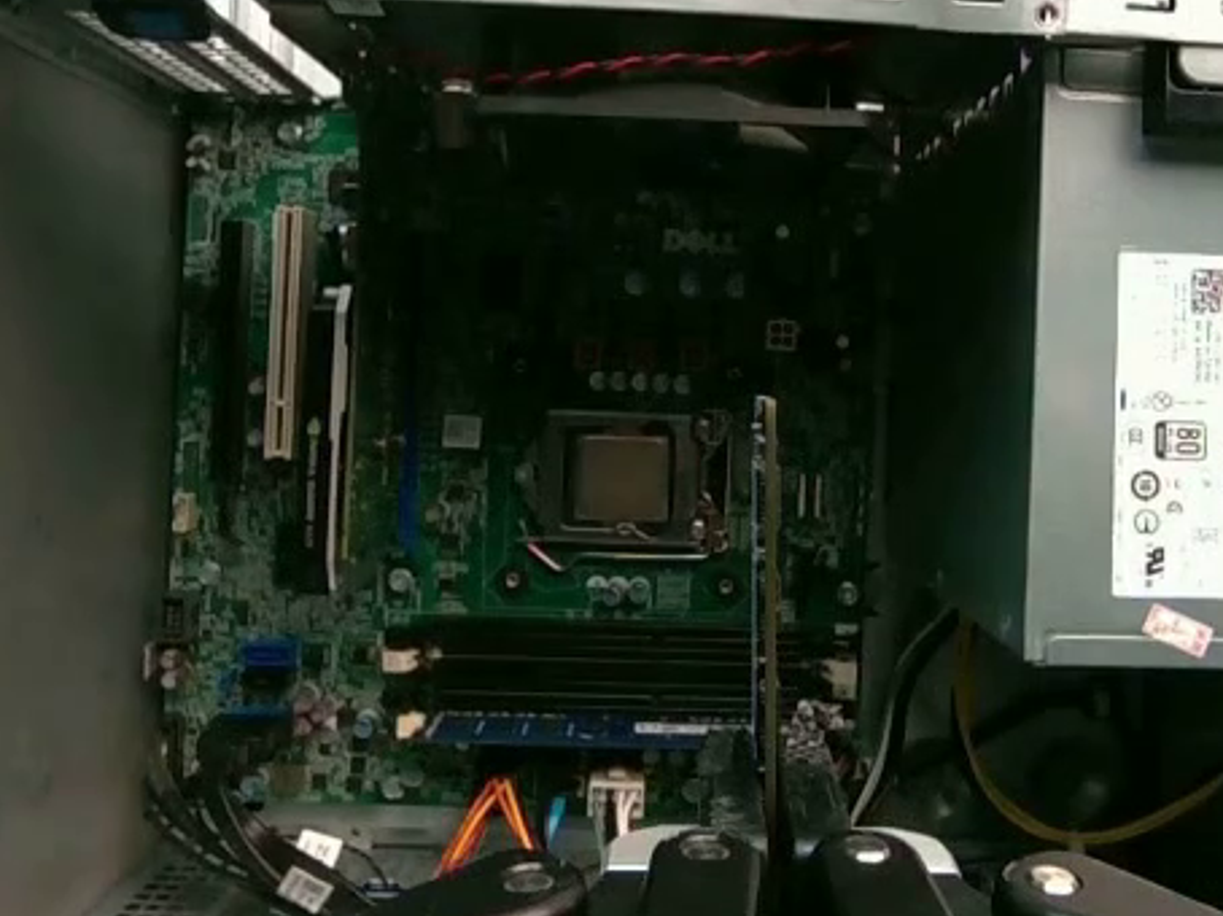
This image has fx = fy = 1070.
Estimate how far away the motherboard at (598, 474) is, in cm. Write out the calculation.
Real span ≈ 24.3 cm
Edges: (179, 446), (875, 494)
Apparent span = sqrt((875 - 179)^2 + (494 - 446)^2) = 698 px
Distance = focal length * real span / apparent span = 1070 * 24.3 / 698 = 37.3 cm
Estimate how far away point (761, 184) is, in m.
0.38
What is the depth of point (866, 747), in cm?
37.8
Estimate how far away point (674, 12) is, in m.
0.22
